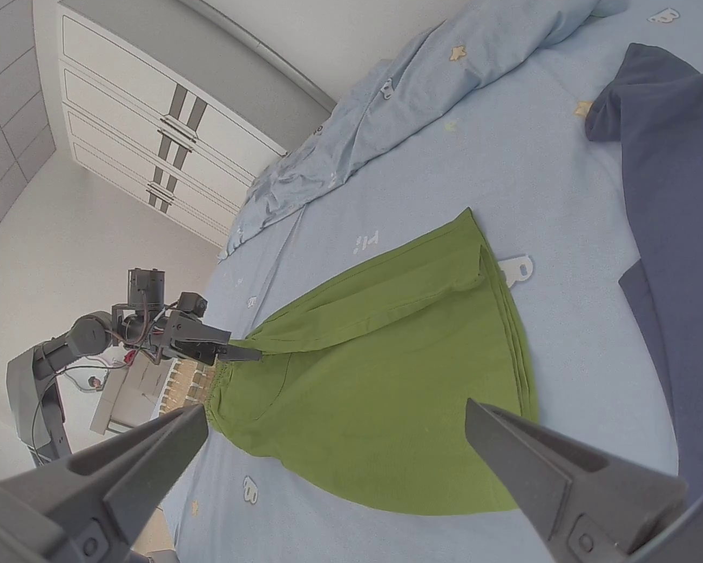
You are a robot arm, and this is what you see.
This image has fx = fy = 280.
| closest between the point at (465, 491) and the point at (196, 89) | the point at (465, 491) |
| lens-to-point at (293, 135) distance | 133 cm |
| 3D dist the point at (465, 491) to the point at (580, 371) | 11 cm |
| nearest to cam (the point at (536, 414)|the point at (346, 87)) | the point at (536, 414) |
